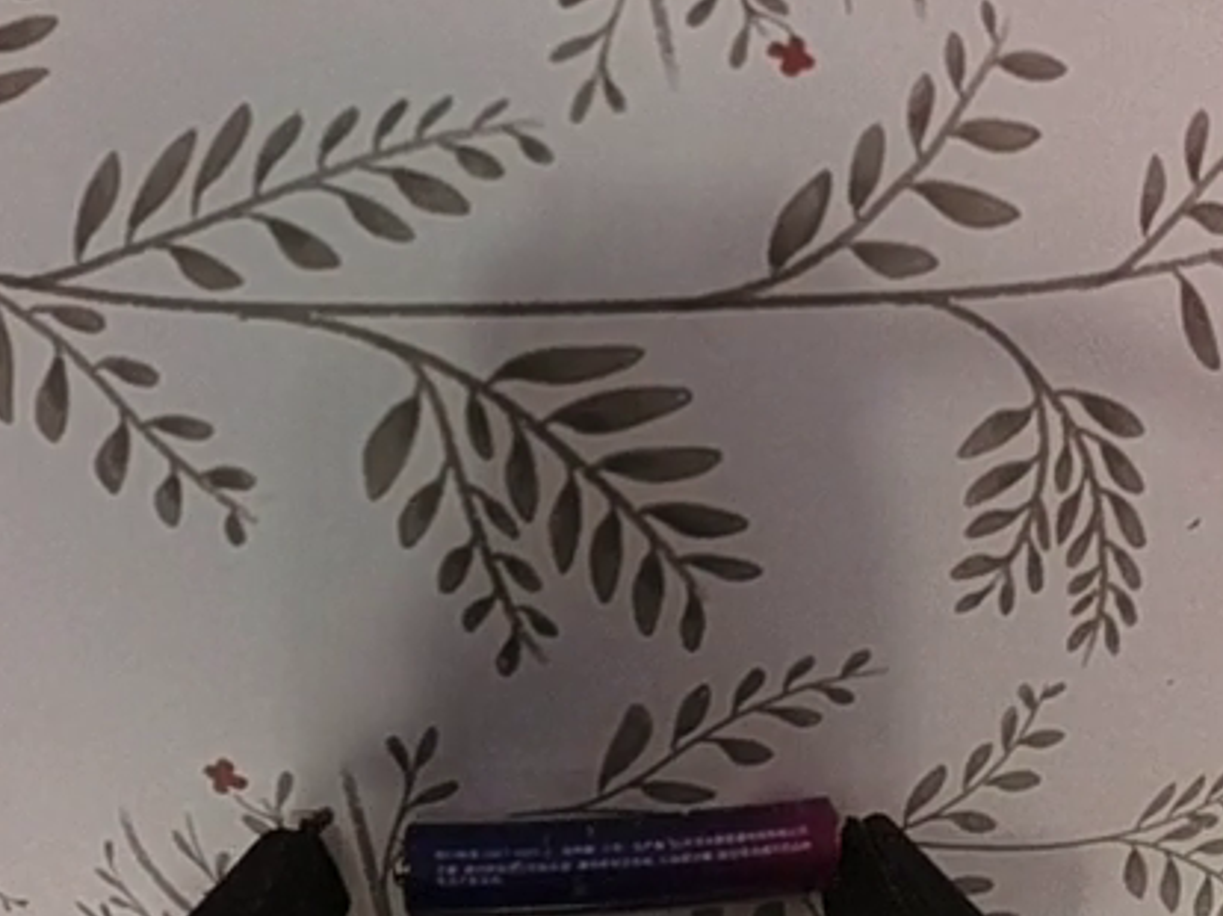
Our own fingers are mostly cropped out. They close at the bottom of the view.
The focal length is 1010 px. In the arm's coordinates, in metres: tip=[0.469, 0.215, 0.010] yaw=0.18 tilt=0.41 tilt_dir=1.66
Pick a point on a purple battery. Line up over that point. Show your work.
Purple battery: at (766, 849)
Where the gripper would land: (575, 876)
Error right in the picture ≈ 0.019 m
Error up in the picture ≈ 0.004 m
Picture right, in the arm's axes = (cos(yaw), sin(yaw)) = (cos(0.18), sin(0.18)) = (0.984, 0.179)
Picture up, in the arm's axes = (-sin(yaw), cos(yaw)) = (-0.179, 0.984)
Move = error right * picture right + error up * picture up = 0.019 * (0.984, 0.179) + 0.004 * (-0.179, 0.984) = (0.018, 0.007) m
Target = tip + move = (0.469, 0.215) + (0.018, 0.007) = (0.487, 0.222) m
Length of the move = sqrt(0.018^2 + 0.007^2) = 0.019 m
Already lined up (within 0.02 m)? 0.019 < 0.02, so yes
